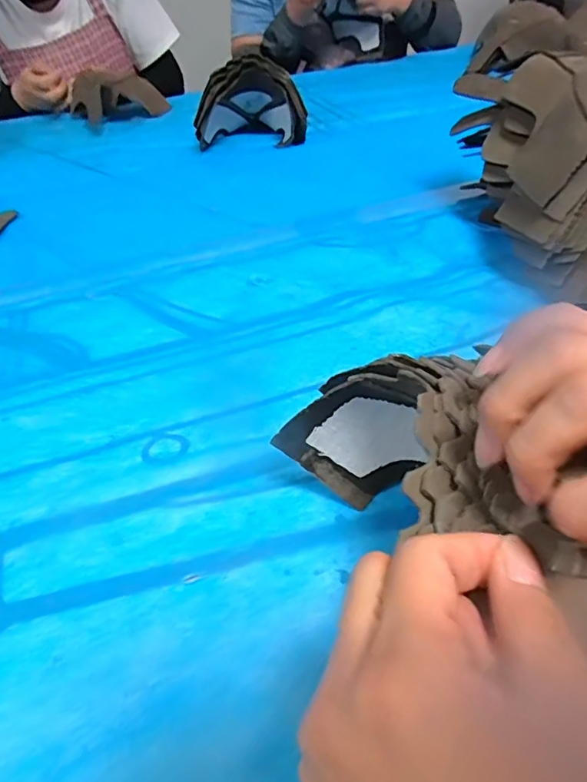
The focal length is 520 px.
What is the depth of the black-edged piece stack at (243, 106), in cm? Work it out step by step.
Endpoints: (196, 113), (307, 113)
True span ≈ 15.1 cm
Span in pixels = 307 - 196 = 111 px
Depth = focal length × true span / span in pixels = 520 × 15.1 / 111 = 70.7 cm
